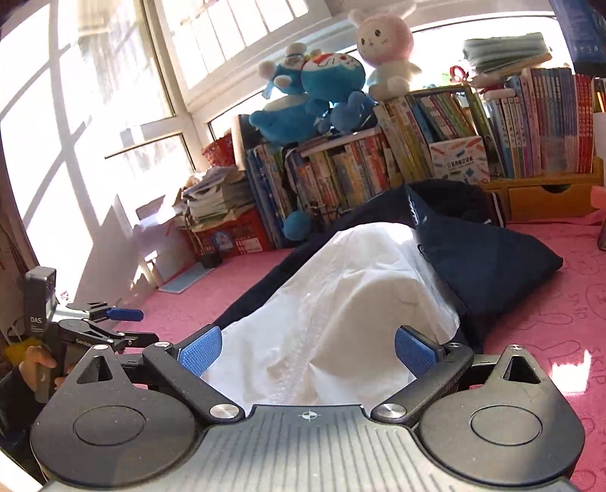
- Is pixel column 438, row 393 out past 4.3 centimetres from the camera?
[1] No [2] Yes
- [2]
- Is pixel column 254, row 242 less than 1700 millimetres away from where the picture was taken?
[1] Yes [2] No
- [1]
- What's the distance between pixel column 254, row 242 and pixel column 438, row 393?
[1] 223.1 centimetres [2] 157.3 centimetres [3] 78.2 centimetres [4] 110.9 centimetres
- [3]
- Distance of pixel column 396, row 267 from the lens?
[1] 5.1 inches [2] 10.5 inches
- [2]
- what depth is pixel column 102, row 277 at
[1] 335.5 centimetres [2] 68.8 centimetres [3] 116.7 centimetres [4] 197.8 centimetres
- [2]
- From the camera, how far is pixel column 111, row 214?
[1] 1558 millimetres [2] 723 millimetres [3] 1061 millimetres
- [2]
